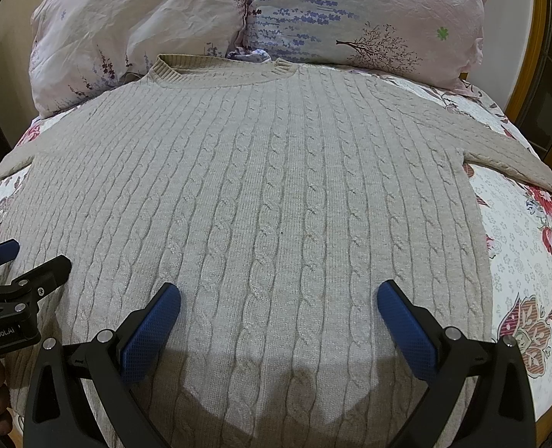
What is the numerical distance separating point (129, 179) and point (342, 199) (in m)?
0.157

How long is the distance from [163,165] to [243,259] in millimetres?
103

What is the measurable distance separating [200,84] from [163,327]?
286 millimetres

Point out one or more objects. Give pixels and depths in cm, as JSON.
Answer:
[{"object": "sweater", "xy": [446, 256], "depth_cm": 11.7}]

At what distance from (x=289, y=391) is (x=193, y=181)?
0.137 meters

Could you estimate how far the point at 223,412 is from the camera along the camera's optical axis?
0.076 m

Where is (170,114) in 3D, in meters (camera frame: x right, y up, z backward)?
(-0.111, 0.115, -0.210)

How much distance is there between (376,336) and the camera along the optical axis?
0.096 metres

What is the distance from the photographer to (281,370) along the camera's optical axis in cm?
9.0

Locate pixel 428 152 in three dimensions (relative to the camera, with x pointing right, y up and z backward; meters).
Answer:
(0.137, 0.063, -0.171)

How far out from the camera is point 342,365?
9.0cm

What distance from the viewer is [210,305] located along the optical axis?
0.106m

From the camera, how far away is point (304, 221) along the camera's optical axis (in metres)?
0.134

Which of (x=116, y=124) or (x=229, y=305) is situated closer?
(x=229, y=305)

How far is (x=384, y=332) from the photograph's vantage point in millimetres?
97

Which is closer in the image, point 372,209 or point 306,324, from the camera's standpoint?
point 306,324

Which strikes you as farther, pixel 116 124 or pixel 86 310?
pixel 116 124

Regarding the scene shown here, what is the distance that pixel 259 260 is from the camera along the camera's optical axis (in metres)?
0.121
